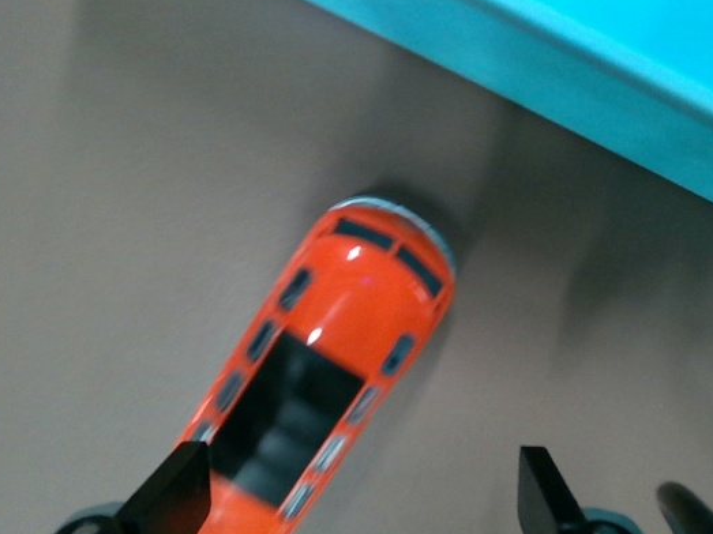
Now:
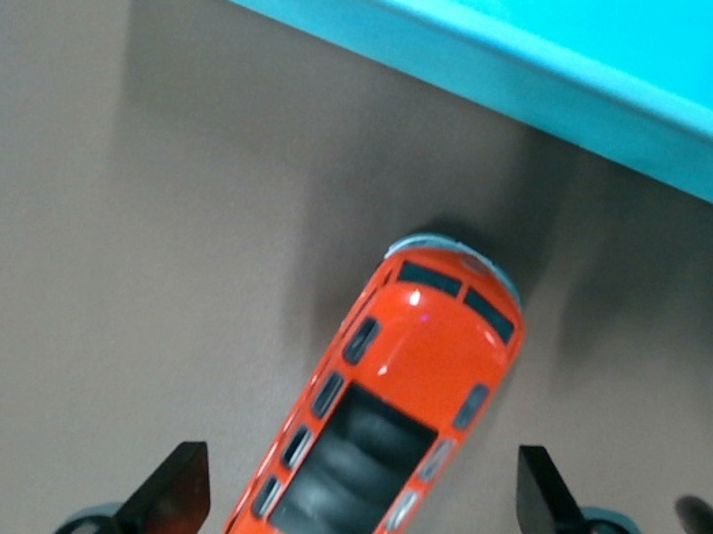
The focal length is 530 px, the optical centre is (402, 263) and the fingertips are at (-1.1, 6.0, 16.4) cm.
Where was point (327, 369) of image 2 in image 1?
[262, 318]
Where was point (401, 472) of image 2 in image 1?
[331, 416]
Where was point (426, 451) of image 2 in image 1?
[354, 397]
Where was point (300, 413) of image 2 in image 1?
[235, 360]
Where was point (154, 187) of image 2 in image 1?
[107, 128]
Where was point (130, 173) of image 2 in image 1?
[82, 112]
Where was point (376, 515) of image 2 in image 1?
[306, 457]
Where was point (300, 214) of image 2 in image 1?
[255, 163]
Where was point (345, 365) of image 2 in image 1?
[279, 314]
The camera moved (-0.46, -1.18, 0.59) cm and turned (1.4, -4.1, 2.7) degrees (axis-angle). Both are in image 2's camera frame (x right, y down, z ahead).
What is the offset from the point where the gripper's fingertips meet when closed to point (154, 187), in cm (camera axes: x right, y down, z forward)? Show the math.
Match in image 1: (107, 128)
Lens distortion: small
Corrected for the turn = (107, 128) rotated by (-1.4, 4.1, -2.7) degrees = (151, 159)
Disparity in y = 159 - 187 = -28 px
Pixels from centre = 159 - 263 = -104 px
Depth = (focal length * move down - pixels from centre * move ahead) / disparity = (530 * (-1.18) - (-104) * 0.59) / (-28) = (-625.4 - (-61.36)) / (-28) = -564.04 / (-28) = 20.1 cm
Right of the camera = (x - centre x) * depth / focal length = (154 - 402) * 20.1 / 530 = -9.4 cm
Down from the camera = (y - centre y) * depth / focal length = (187 - 263) * 20.1 / 530 = -2.9 cm
Offset = (right, down, depth) - fingertips = (-9.4, -2.9, 20.1) - (-1.1, 6.0, 16.4) = (-8.3, -8.9, 3.7) cm
Between the fingers? no
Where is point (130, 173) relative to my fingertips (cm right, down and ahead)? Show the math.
Match in image 1: (82, 112)
Lens distortion: small
Corrected for the turn = (82, 112) rotated by (-1.4, 4.1, -2.7) degrees = (127, 145)
Disparity in y = 145 - 173 = -28 px
Pixels from centre = 145 - 263 = -118 px
Depth = (focal length * move down - pixels from centre * move ahead) / disparity = (530 * (-1.18) - (-118) * 0.59) / (-28) = (-625.4 - (-69.62)) / (-28) = -555.78 / (-28) = 19.8 cm
Right of the camera = (x - centre x) * depth / focal length = (130 - 402) * 19.8 / 530 = -10.2 cm
Down from the camera = (y - centre y) * depth / focal length = (173 - 263) * 19.8 / 530 = -3.4 cm
Offset = (right, down, depth) - fingertips = (-10.2, -3.4, 19.8) - (-1.1, 6.0, 16.4) = (-9.1, -9.4, 3.4) cm
Between the fingers? no
